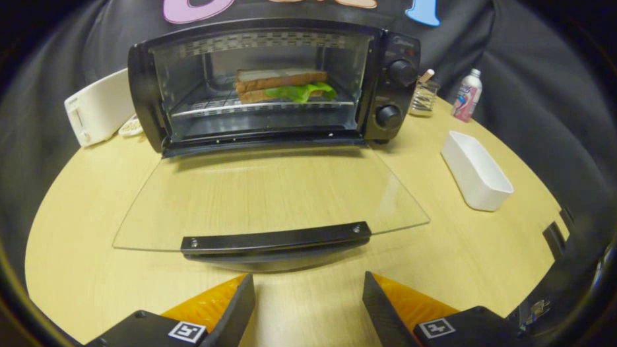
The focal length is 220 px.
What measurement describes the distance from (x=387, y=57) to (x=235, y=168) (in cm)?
24.3

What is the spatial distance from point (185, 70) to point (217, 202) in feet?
0.753

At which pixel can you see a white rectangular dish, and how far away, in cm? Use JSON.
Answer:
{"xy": [476, 169], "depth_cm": 21.8}

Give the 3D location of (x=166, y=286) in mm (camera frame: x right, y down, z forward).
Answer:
(-127, 110, 134)

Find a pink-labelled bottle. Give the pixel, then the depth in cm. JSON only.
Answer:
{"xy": [468, 95], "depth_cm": 45.6}

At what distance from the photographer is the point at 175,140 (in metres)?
0.231

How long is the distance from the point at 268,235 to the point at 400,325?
110mm

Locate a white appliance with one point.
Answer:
[99, 107]

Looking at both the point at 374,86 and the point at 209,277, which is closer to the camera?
the point at 209,277

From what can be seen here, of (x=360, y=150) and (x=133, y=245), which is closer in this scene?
(x=133, y=245)

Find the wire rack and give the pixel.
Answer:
[213, 107]

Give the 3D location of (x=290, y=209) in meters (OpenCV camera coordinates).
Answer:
(-0.019, 0.042, 0.216)

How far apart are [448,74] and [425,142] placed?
71.8 cm

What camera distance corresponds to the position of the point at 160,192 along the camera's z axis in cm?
22.5

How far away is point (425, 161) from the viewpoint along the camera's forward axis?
1.022ft

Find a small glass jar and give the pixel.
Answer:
(424, 95)

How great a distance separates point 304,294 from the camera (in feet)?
0.478

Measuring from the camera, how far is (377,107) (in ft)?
0.828

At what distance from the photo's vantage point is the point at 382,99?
0.804 ft

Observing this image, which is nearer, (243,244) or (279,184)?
(243,244)

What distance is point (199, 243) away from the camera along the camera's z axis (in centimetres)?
13.4

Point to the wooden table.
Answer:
(82,264)

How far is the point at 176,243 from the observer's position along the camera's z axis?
6.70 inches
